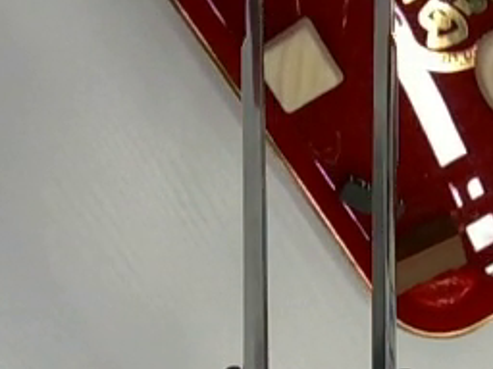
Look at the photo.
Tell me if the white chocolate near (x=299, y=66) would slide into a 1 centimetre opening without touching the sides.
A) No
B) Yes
A)
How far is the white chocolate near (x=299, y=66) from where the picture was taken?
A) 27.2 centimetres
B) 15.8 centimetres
A)
